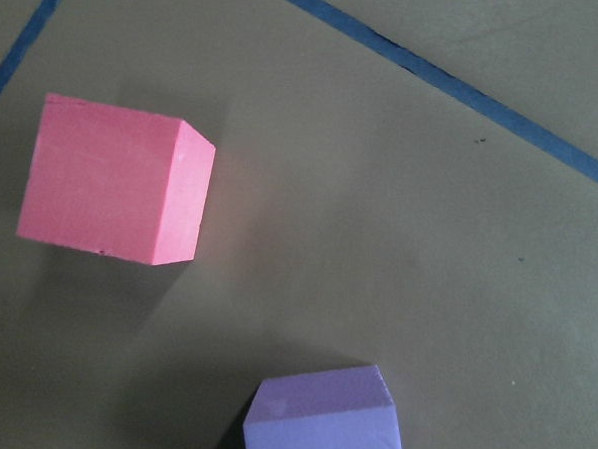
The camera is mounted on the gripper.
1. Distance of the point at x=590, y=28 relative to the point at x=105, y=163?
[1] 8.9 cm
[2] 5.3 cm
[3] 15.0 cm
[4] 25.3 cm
4
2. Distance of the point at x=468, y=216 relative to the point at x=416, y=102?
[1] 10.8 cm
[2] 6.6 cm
2
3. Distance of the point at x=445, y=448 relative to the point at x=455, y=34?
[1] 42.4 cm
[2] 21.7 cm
2
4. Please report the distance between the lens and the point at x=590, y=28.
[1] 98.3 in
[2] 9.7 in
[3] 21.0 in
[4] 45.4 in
2
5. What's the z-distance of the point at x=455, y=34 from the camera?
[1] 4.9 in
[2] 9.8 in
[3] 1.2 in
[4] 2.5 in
2
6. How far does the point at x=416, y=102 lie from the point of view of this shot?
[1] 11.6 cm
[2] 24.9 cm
2
